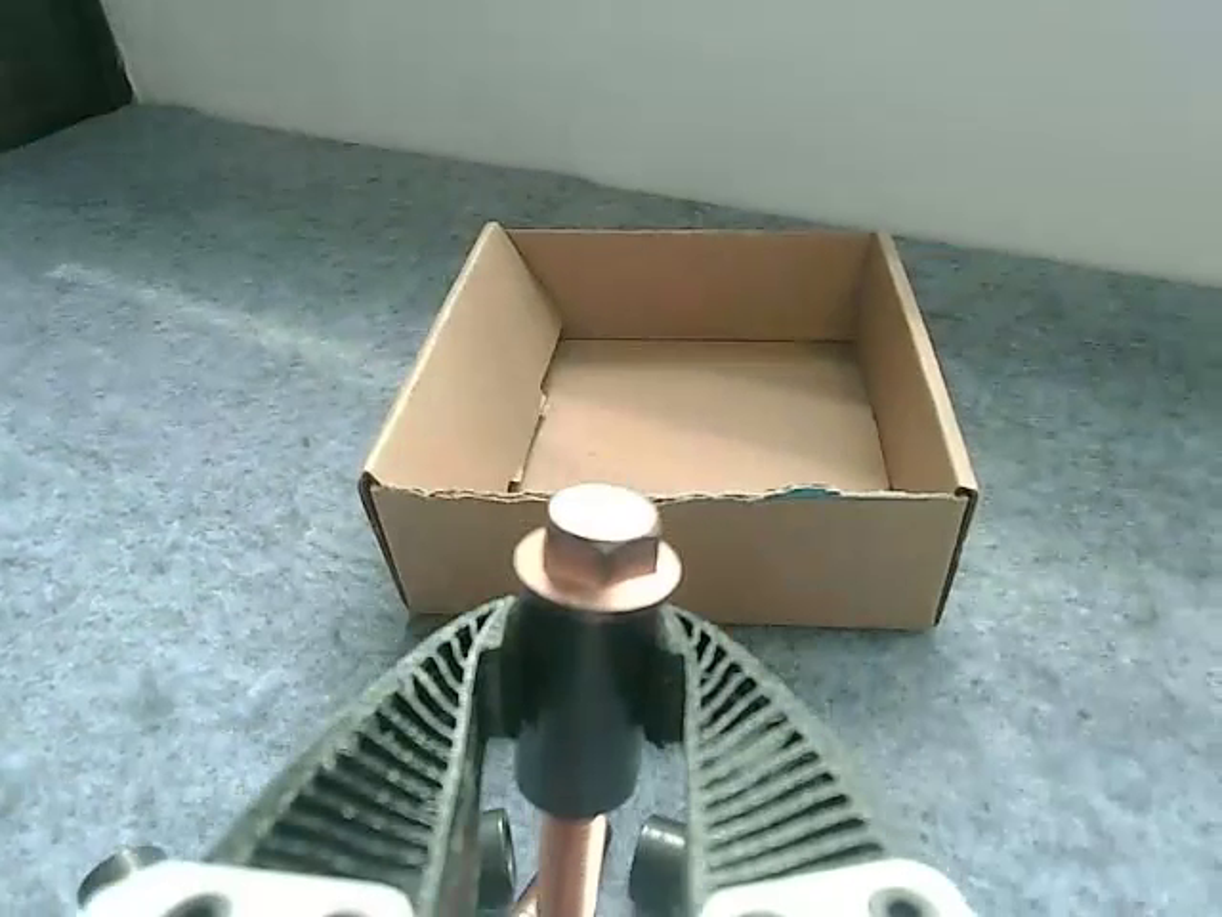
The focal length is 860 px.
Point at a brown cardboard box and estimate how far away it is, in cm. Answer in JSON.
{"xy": [800, 556], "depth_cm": 21.6}
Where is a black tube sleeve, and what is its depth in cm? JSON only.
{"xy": [579, 728], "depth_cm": 11.1}
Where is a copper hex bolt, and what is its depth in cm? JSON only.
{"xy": [594, 553], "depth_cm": 10.3}
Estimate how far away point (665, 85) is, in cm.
44.8
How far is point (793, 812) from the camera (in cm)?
8.5
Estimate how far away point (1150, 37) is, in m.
0.337
